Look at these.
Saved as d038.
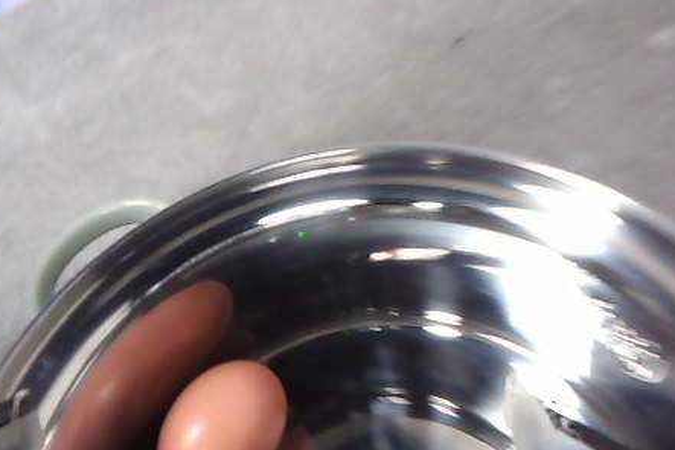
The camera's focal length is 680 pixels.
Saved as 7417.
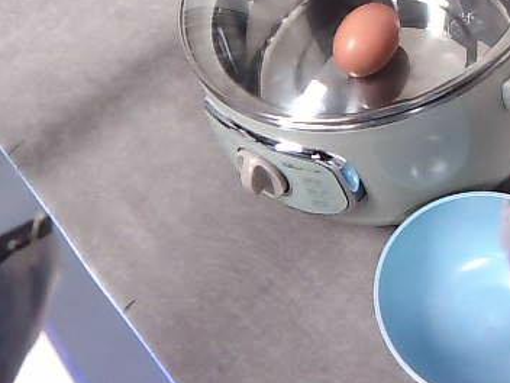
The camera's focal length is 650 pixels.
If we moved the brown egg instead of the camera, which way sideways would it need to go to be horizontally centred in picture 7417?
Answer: left
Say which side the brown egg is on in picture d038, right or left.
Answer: left
